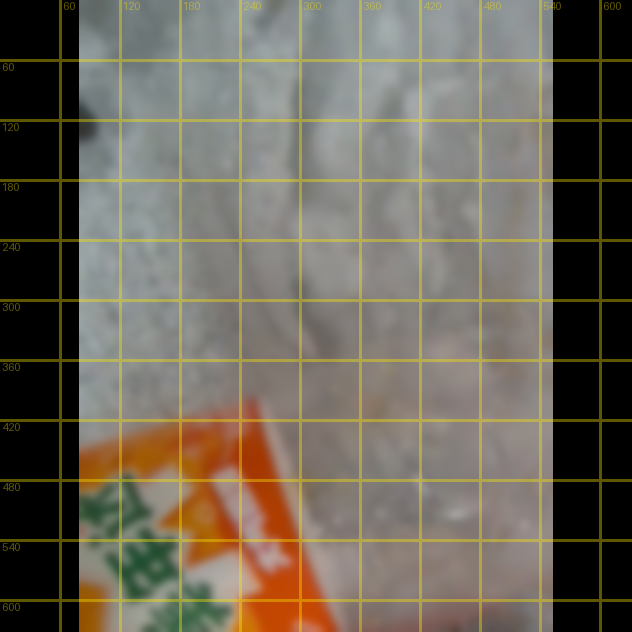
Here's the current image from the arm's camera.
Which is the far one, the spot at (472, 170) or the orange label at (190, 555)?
The spot at (472, 170)
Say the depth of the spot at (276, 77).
Around 16.7 cm
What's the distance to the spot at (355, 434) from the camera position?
Around 16.5 cm
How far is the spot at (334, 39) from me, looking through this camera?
Around 16.8 cm
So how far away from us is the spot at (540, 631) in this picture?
Around 16.6 cm
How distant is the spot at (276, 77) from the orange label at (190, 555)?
Around 11.6 cm
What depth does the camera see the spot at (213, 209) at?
Around 16.5 cm
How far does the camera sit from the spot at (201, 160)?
Around 16.5 cm
